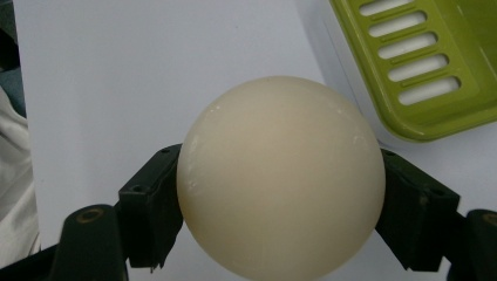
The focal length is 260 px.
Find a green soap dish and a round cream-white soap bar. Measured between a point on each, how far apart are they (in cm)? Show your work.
Green soap dish: at (423, 41), depth ≈ 17.2 cm
Round cream-white soap bar: at (281, 172), depth ≈ 7.3 cm
Offset across the image ≈ 13.4 cm
Depth offset = 17.2 - 7.3 = 9.9 cm
Distance = sqrt(offset across the image^2 + depth offset^2) = sqrt(13.4^2 + 9.9^2) = 16.7 cm
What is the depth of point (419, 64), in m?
0.170
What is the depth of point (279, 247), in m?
0.073
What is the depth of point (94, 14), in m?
0.207
